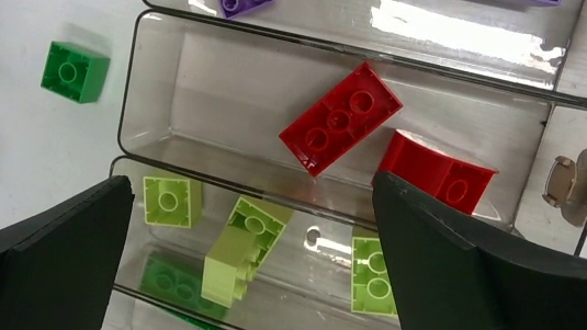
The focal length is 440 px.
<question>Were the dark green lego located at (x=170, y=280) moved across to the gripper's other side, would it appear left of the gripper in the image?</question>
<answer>no</answer>
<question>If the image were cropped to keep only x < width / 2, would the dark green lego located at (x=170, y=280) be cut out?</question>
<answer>no</answer>
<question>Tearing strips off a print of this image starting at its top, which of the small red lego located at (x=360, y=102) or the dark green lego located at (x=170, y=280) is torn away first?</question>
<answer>the small red lego</answer>
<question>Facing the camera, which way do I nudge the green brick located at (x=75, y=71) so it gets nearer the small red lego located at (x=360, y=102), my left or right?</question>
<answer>left</answer>
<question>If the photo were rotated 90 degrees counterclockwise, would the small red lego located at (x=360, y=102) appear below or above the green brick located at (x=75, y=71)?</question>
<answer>above</answer>
